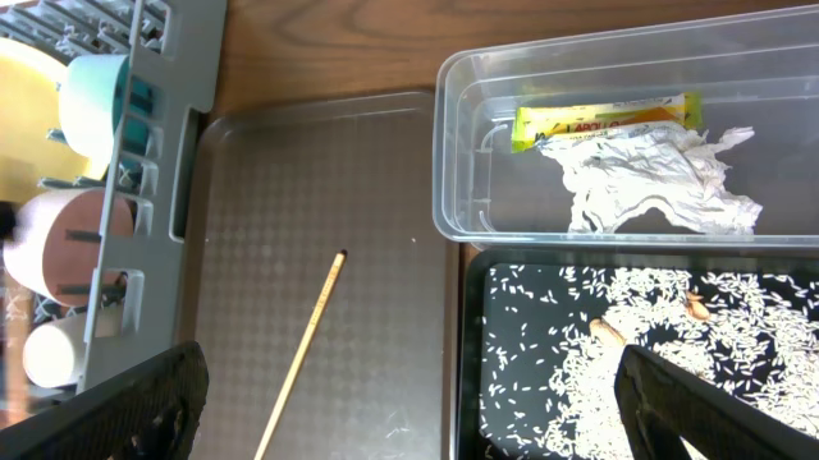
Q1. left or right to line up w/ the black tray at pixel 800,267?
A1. Right!

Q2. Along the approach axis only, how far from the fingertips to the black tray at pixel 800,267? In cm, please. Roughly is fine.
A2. Roughly 18 cm ahead of the tips.

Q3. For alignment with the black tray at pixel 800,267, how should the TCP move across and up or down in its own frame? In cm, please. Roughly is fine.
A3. Move the gripper 28 cm to the right and 7 cm down.

